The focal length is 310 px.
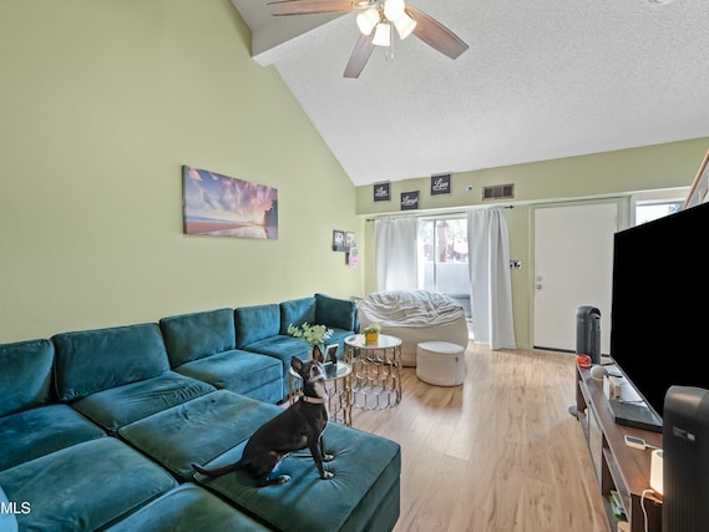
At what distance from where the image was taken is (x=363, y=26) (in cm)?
190

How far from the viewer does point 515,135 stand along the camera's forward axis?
3892mm

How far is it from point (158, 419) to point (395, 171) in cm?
448

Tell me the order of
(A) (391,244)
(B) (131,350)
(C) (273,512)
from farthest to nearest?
(A) (391,244) → (B) (131,350) → (C) (273,512)

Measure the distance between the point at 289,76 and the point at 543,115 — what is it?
9.85 feet

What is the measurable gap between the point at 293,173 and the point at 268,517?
3647 millimetres

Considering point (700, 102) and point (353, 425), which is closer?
point (353, 425)

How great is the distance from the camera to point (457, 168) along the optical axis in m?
4.69

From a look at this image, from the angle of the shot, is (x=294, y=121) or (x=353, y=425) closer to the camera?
(x=353, y=425)

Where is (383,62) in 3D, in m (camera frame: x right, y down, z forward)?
(0.29, -2.16, 3.27)

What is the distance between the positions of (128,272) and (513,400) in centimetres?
351

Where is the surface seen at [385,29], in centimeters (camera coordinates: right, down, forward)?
(19, -148, 192)

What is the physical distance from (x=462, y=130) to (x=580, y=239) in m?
2.13

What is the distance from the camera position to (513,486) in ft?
5.94

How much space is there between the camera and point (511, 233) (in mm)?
4593

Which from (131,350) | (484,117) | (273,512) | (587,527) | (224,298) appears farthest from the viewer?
(484,117)

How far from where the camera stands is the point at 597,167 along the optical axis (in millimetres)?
3954

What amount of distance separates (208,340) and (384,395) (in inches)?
67.5

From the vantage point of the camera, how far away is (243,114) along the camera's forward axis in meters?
3.27

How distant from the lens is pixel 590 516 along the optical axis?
161cm

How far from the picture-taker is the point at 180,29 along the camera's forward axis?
264 centimetres

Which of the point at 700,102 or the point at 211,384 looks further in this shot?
the point at 700,102

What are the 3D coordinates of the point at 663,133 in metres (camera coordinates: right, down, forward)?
(3.39, -1.45, 3.54)
